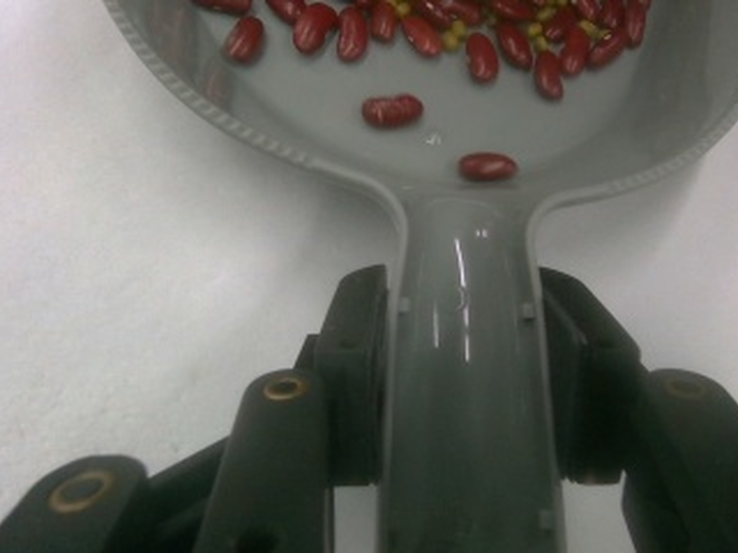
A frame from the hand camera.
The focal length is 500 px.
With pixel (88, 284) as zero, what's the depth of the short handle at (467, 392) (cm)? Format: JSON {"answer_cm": -5}
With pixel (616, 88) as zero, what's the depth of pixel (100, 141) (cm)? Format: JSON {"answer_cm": -2}
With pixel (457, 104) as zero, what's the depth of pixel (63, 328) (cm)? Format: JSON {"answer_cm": -2}
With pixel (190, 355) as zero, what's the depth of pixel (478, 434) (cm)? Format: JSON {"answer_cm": -5}
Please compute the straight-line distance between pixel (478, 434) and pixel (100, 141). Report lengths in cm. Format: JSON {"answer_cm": 12}
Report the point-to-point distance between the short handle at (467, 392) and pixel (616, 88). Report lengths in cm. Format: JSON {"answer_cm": 13}
